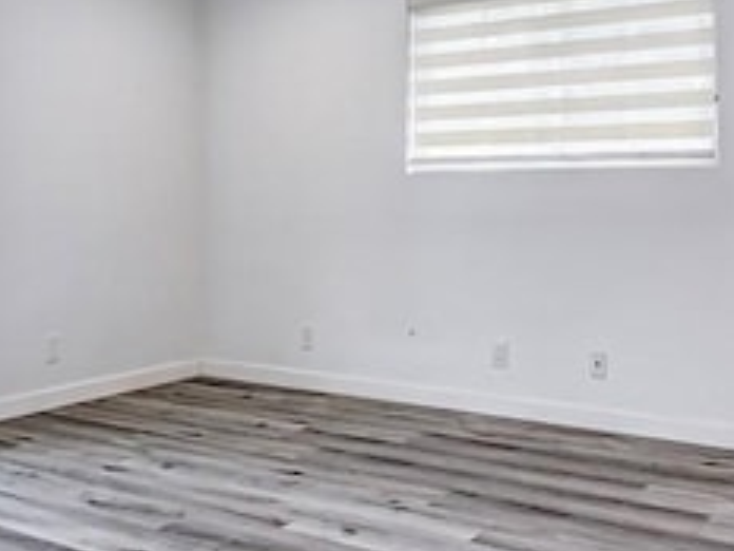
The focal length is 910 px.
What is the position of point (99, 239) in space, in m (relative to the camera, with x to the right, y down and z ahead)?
(-1.49, -0.22, 5.02)

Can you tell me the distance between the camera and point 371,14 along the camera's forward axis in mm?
4928

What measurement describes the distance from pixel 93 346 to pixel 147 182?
100 centimetres

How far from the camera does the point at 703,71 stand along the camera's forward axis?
410 centimetres

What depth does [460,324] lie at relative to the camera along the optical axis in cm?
477

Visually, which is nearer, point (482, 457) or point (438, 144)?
point (482, 457)

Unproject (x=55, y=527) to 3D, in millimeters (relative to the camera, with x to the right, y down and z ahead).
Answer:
(-1029, 818, 3055)

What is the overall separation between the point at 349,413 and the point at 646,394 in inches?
57.5

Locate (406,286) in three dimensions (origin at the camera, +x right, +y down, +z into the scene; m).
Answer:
(0.21, 0.04, 4.91)

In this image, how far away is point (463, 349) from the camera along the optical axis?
476 cm

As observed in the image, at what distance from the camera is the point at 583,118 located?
14.5ft

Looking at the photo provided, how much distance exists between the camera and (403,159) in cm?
489

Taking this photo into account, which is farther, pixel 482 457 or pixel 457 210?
pixel 457 210

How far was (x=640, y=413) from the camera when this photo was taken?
4271 millimetres

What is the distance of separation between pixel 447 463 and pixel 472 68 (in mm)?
2069

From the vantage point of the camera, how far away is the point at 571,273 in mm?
4418

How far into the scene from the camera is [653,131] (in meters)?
4.23

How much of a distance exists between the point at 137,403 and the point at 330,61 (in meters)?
2.16

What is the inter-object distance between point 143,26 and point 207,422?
233cm

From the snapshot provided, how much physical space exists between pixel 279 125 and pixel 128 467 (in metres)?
2.32
